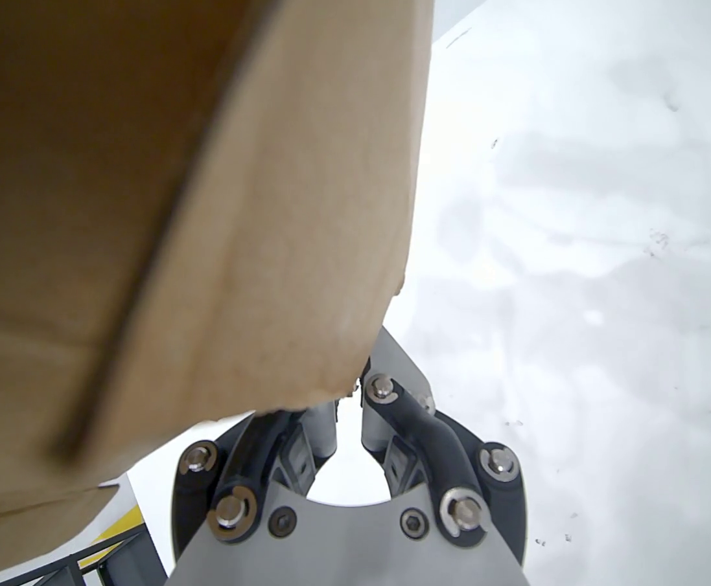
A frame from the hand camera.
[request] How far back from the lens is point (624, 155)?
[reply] Depth: 27.3 cm.
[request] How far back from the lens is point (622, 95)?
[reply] Depth: 28.3 cm.
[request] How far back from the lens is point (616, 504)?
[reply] Depth: 21.8 cm.
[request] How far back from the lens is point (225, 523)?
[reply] Depth: 5.4 cm.
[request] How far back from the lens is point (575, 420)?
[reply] Depth: 24.0 cm.
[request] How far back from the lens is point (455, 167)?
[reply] Depth: 31.7 cm.
